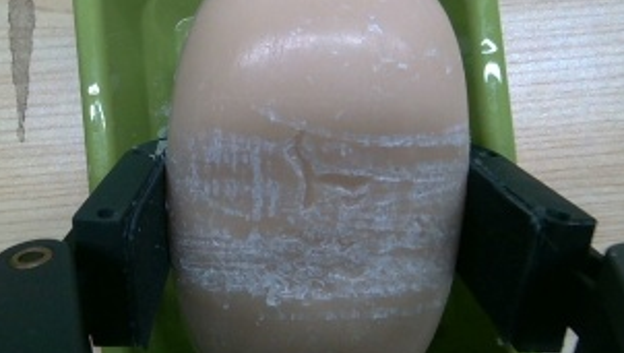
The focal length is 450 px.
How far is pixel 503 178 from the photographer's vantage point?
0.08 m

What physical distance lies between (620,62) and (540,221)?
9.4 cm

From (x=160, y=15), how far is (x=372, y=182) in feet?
0.26

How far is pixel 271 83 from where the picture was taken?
6.9 cm

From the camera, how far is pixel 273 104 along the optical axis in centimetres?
6.9

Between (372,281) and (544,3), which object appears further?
(544,3)

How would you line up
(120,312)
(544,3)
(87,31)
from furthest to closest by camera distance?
(544,3) → (87,31) → (120,312)

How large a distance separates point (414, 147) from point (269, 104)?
24 mm

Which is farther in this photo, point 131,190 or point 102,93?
point 102,93

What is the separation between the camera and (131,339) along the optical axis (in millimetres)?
70

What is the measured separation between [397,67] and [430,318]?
1.83 inches

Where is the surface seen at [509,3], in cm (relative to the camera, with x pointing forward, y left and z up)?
(13.6, -5.7, 5.1)

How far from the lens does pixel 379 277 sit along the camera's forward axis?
7.9 cm

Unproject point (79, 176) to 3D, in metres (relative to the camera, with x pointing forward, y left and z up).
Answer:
(0.129, 0.070, 0.000)

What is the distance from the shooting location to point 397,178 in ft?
0.25

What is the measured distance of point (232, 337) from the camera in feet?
0.27

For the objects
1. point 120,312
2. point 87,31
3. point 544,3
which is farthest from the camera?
point 544,3

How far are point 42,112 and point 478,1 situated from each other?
123 mm

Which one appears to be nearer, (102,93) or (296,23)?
(296,23)

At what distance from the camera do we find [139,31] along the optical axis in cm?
10.9

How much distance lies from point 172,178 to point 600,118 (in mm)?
123

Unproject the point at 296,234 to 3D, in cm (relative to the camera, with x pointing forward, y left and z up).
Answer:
(7.5, 0.3, -1.0)

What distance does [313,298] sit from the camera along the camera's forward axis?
79 millimetres
